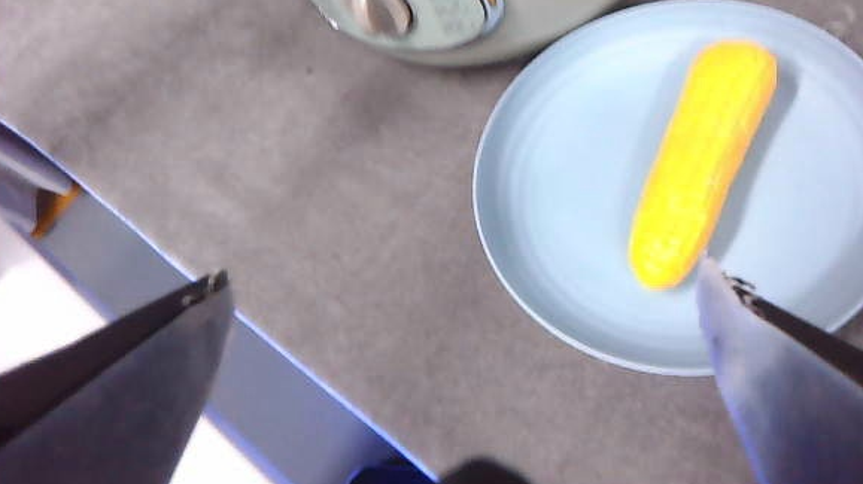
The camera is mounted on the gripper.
Question: If the corn had to be moved to sit on the centre marker, should it go left or right?
Answer: left

Question: Suppose the planner flips the frame vertically. Which side, right or left, holds the corn?
Answer: right

